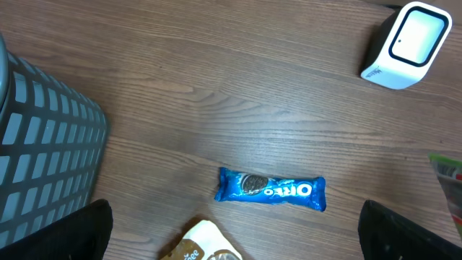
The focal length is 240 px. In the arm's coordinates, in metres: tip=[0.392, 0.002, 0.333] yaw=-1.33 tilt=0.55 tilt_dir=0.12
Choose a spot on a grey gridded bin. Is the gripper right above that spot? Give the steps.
Grey gridded bin: at (53, 122)
Spot straight below the gripper: (218, 164)
Error right in the image: about -0.172 m
Error up in the image: about 0.053 m
Image right, in the arm's axes = (cos(yaw), sin(yaw)) = (cos(-1.33), sin(-1.33)) = (0.238, -0.971)
Image up, in the arm's axes = (-sin(yaw), cos(yaw)) = (0.971, 0.238)
Move = error right * image right + error up * image up = -0.172 * (0.238, -0.971) + 0.053 * (0.971, 0.238) = (0.011, 0.180) m
Goal = tip + move = (0.392, 0.002) + (0.011, 0.180) = (0.403, 0.182) m
Distance to move = sqrt(0.011^2 + 0.180^2) = 0.180 m
Lined up (within 0.02 m)? 0.180 >= 0.02, so no
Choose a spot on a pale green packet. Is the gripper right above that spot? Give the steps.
Pale green packet: at (446, 166)
Spot straight below the gripper: (218, 164)
Error right in the image: about 0.334 m
Error up in the image: about 0.005 m
Image right, in the arm's axes = (cos(yaw), sin(yaw)) = (cos(-1.33), sin(-1.33)) = (0.238, -0.971)
Image up, in the arm's axes = (-sin(yaw), cos(yaw)) = (0.971, 0.238)
Move = error right * image right + error up * image up = 0.334 * (0.238, -0.971) + 0.005 * (0.971, 0.238) = (0.084, -0.323) m
Goal = tip + move = (0.392, 0.002) + (0.084, -0.323) = (0.476, -0.321) m
Distance to move = sqrt(0.084^2 + (-0.323)^2) = 0.334 m
Lined up (within 0.02 m)? 0.334 >= 0.02, so no
